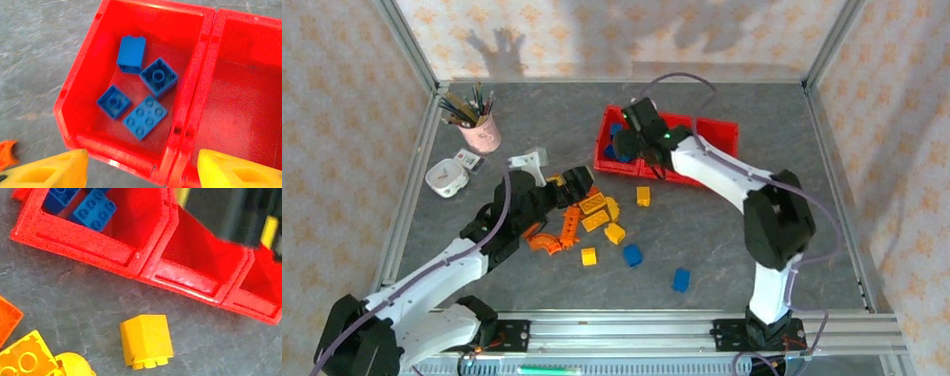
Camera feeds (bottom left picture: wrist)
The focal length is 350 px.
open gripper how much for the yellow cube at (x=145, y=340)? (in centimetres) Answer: 4.3 centimetres or so.
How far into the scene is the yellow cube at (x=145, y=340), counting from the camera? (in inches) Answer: Maybe 11.8 inches.
